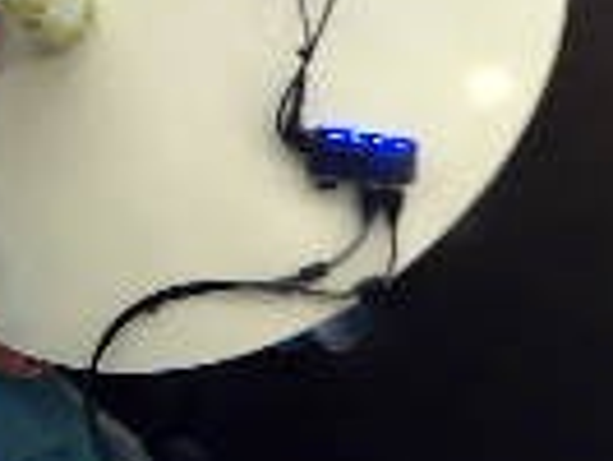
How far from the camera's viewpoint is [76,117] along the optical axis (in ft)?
0.904

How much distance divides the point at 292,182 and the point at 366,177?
0.206 feet

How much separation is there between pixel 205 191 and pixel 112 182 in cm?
8.1

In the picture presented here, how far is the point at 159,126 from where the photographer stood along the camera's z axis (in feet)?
0.925

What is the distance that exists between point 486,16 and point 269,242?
31.8cm

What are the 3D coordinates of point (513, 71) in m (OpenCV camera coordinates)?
(0.218, -0.158, 0.296)

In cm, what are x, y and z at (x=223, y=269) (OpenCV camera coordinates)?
(-6.8, 3.4, 30.0)

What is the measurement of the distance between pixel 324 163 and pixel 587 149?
33.39 inches

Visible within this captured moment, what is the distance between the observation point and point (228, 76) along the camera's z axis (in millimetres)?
280

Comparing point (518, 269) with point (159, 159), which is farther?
point (518, 269)

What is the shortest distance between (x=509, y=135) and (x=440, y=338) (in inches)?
26.37

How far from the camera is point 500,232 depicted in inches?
32.23

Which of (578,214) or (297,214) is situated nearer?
(297,214)

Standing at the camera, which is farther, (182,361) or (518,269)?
(518,269)

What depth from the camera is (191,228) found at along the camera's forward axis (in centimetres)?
29.4

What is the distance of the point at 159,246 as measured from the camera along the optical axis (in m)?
0.294

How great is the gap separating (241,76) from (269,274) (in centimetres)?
16.9

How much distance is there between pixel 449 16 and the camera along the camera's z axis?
28.4 centimetres

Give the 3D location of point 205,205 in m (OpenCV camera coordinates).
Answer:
(-0.083, -0.018, 0.292)

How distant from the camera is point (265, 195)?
0.296 m

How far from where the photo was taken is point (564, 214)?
757mm
